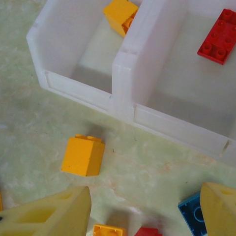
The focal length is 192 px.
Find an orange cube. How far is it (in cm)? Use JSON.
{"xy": [83, 155], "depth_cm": 20.7}
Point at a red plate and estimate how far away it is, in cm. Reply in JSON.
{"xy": [224, 36], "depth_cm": 21.2}
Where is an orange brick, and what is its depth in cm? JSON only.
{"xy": [121, 11], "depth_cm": 23.9}
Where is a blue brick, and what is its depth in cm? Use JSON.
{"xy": [193, 213], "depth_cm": 17.8}
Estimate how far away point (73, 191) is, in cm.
8.3
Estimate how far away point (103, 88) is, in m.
0.26
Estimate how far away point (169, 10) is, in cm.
19.3
